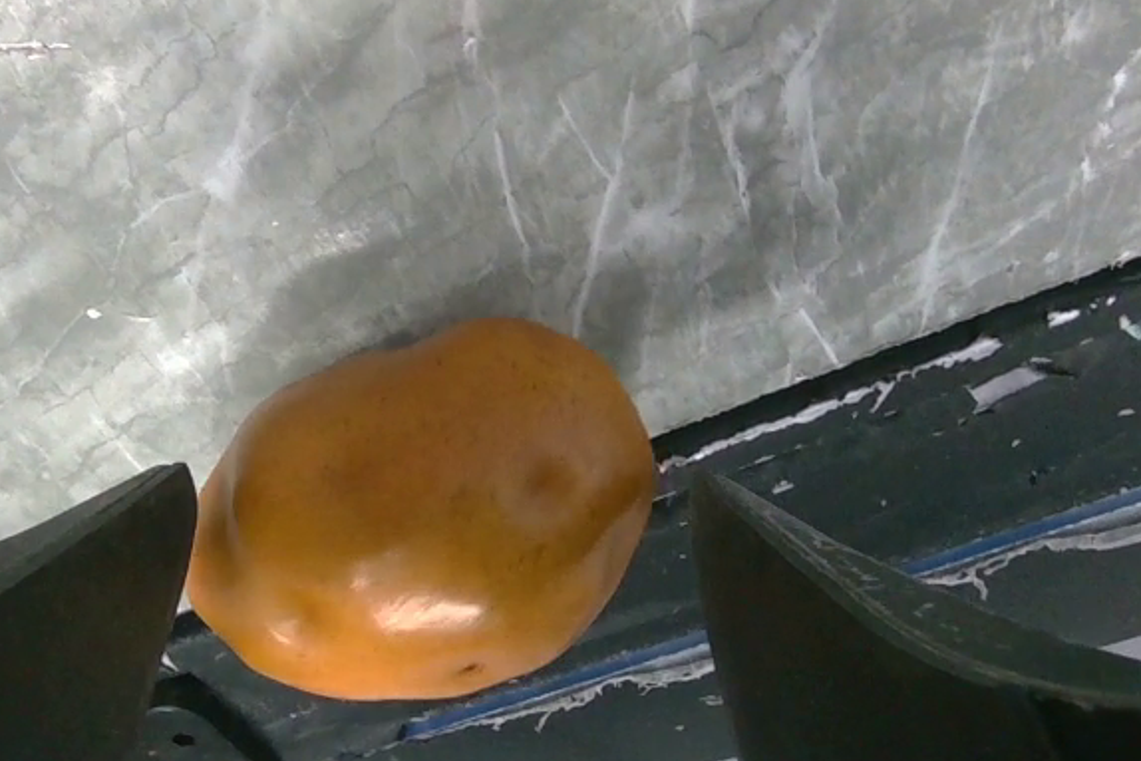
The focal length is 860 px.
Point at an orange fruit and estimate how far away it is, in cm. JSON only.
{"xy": [430, 503], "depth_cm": 14.1}
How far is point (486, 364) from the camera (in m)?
0.154
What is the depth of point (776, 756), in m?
0.106
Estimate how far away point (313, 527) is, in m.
0.141
